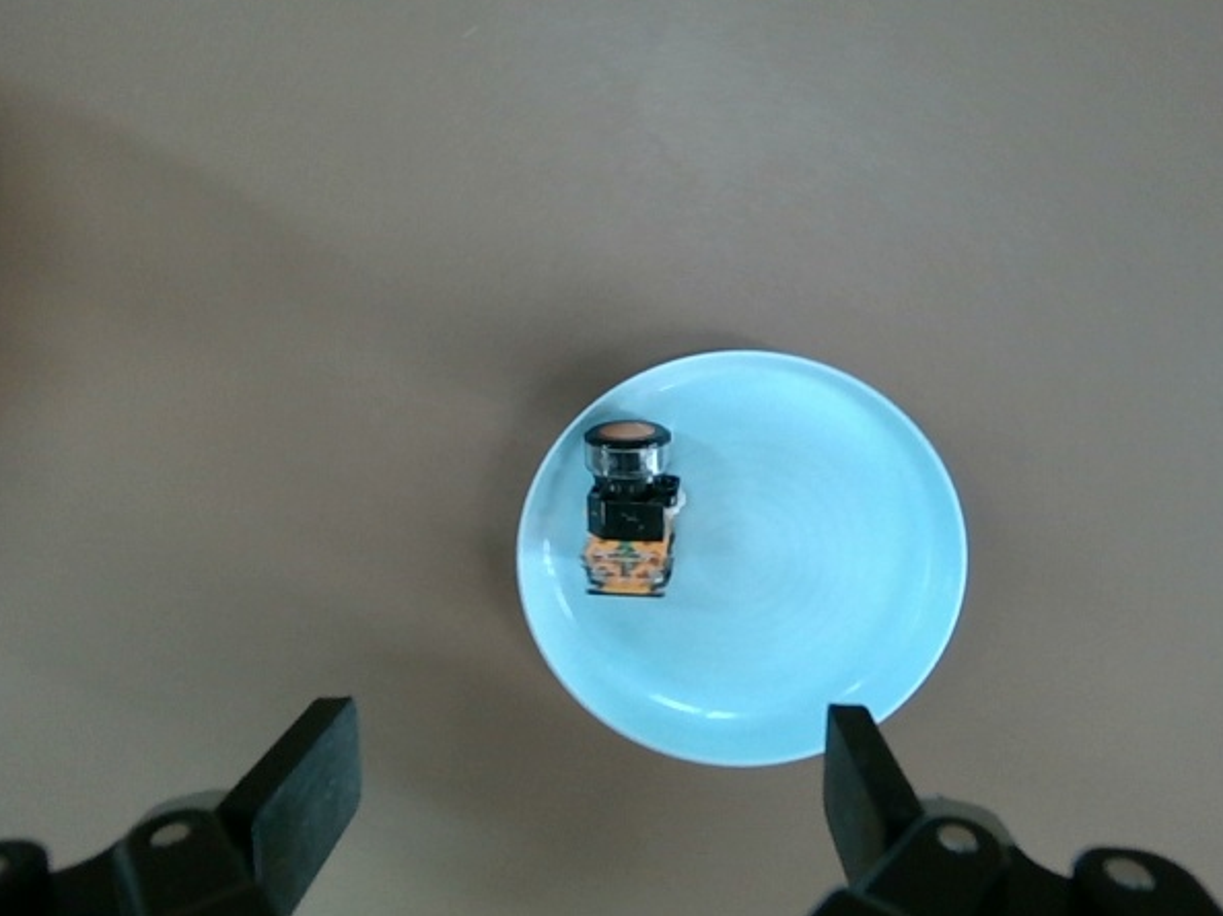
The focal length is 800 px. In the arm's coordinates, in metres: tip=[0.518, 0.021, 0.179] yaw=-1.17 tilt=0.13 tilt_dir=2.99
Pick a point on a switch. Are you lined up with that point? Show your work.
Switch: pixel (629, 511)
Where the gripper would land: (645, 501)
Offset right in the picture ≈ -0.006 m
Offset up in the picture ≈ -0.004 m
Picture right, in the arm's axes = (cos(yaw), sin(yaw)) = (cos(-1.17), sin(-1.17)) = (0.390, -0.921)
Picture up, in the arm's axes = (-sin(yaw), cos(yaw)) = (0.921, 0.390)
Move = offset right × picture right + offset up × picture up = -0.006 × (0.390, -0.921) + (-0.004) × (0.921, 0.390) = (-0.006, 0.004) m
New position = tip + move = (0.518, 0.021) + (-0.006, 0.004) = (0.512, 0.025) m
Distance to move = √((-0.006)² + 0.004²) = 0.007 m
Lined up (within 0.02 m)? 0.007 < 0.02, so yes
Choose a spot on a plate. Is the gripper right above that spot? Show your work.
Plate: pixel (812, 595)
Where the gripper would land: (645, 501)
Offset right in the picture ≈ 0.070 m
Offset up in the picture ≈ -0.052 m
Picture right, in the arm's axes = (cos(yaw), sin(yaw)) = (cos(-1.17), sin(-1.17)) = (0.390, -0.921)
Picture up, in the arm's axes = (-sin(yaw), cos(yaw)) = (0.921, 0.390)
Move = offset right × picture right + offset up × picture up = 0.070 × (0.390, -0.921) + (-0.052) × (0.921, 0.390) = (-0.021, -0.085) m
New position = tip + move = (0.518, 0.021) + (-0.021, -0.085) = (0.497, -0.064) m
Distance to move = √((-0.021)² + (-0.085)²) = 0.088 m
Lined up (within 0.02 m)? 0.088 ≥ 0.02, so no
